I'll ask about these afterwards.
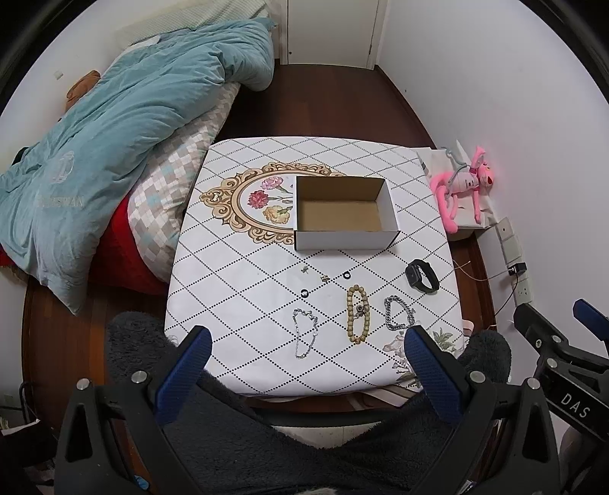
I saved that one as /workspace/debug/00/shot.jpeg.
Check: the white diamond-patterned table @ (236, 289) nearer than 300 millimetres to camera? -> No
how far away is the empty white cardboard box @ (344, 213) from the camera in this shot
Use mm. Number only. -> 454
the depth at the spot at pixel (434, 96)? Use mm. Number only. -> 968
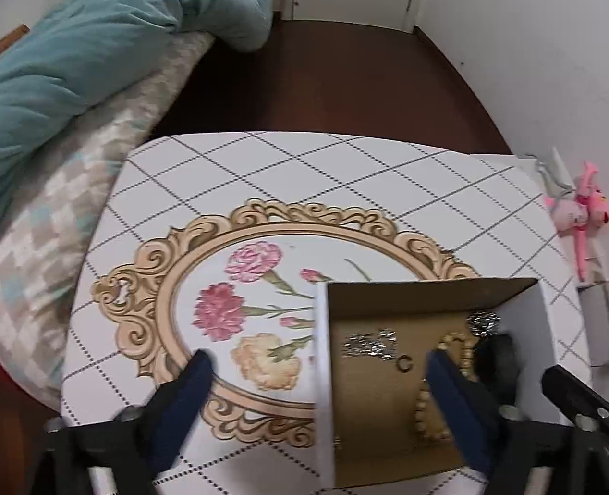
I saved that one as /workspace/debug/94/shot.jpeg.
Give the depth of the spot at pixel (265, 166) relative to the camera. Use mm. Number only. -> 301
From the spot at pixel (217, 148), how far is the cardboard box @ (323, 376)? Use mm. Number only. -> 270
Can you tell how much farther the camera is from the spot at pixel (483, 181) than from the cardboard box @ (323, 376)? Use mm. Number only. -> 172
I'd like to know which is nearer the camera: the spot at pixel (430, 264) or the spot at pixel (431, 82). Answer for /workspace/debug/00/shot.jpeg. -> spot at pixel (430, 264)
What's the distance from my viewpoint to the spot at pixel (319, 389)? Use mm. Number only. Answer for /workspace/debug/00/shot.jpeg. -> 330
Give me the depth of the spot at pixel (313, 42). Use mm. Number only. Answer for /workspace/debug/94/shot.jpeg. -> 1394
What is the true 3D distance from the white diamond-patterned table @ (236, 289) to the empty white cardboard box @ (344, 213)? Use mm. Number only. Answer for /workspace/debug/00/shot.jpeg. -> 251
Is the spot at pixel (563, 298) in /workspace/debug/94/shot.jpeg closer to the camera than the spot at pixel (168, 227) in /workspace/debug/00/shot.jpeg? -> Yes
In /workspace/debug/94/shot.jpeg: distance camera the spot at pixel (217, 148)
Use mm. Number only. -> 312
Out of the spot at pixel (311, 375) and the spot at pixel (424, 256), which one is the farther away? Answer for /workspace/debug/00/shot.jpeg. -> spot at pixel (424, 256)
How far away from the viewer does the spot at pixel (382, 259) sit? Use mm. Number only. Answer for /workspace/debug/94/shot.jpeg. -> 254
